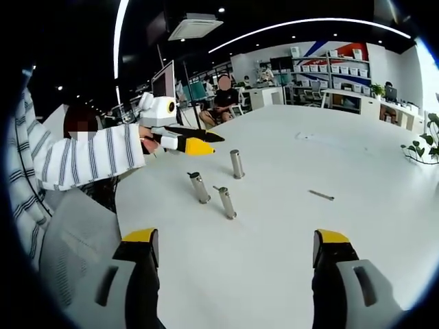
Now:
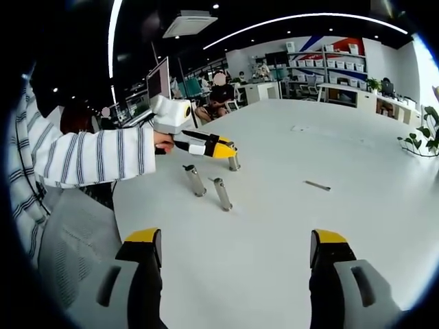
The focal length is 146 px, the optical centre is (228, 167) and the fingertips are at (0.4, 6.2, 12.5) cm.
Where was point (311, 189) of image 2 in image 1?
[315, 199]
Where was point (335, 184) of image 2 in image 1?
[338, 193]
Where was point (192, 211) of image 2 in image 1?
[195, 218]
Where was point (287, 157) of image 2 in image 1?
[291, 165]
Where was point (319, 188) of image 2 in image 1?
[323, 198]
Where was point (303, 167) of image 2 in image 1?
[307, 176]
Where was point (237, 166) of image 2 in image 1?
[241, 174]
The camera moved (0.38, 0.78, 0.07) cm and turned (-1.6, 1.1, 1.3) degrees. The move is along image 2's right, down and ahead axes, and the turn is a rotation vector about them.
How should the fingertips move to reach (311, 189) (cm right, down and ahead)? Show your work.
Match in image 1: (315, 199)
Lens distortion: too large to triangulate
Depth by eye: about 23.2 cm
Right of the camera: about 15.1 cm
Down from the camera: about 4.0 cm
Offset = (right, down, depth) - fingertips = (15.1, 4.0, 23.2) - (0.4, 6.2, 12.5) = (14.7, -2.2, 10.7) cm
Between the fingers? no
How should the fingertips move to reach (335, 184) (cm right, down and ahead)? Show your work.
Match in image 1: (338, 193)
Lens distortion: too large to triangulate
Depth by eye: about 22.4 cm
Right of the camera: about 20.3 cm
Down from the camera: about 3.1 cm
Offset = (right, down, depth) - fingertips = (20.3, 3.1, 22.4) - (0.4, 6.2, 12.5) = (19.9, -3.1, 9.9) cm
Between the fingers? no
